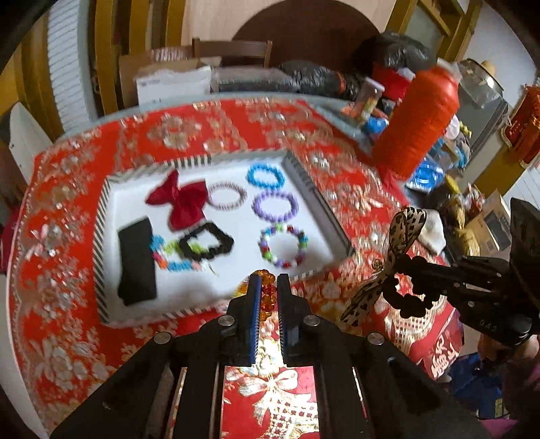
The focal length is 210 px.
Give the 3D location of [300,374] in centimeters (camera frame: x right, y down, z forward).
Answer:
(3.6, 17.3, 19.8)

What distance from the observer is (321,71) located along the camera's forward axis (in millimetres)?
751

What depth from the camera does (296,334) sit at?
0.075 metres

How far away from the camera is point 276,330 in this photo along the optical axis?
0.739ft

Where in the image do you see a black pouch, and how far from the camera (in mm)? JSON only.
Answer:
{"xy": [137, 260], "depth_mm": 205}

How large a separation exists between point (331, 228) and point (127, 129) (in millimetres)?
511

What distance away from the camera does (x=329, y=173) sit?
1.348 feet

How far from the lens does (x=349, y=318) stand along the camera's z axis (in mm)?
207

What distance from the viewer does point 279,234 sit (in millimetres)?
298

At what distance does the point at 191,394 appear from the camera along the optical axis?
0.042 metres

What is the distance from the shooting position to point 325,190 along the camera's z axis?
1.237 ft

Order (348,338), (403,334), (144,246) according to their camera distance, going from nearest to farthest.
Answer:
(348,338)
(144,246)
(403,334)

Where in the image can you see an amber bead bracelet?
(265, 289)

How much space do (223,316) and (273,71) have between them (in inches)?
36.34

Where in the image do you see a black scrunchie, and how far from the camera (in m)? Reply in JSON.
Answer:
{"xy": [208, 241], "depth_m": 0.268}

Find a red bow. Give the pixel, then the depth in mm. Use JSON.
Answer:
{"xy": [179, 199], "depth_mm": 275}

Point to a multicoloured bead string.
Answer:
(162, 253)

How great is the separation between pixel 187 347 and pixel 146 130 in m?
0.491

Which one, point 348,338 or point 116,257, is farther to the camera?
point 116,257

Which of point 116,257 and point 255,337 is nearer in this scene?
point 255,337

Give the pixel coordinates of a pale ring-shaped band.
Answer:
(227, 196)

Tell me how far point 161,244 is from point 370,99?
679 millimetres

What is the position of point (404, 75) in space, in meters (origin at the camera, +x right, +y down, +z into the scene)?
(0.716, -0.810, 0.709)
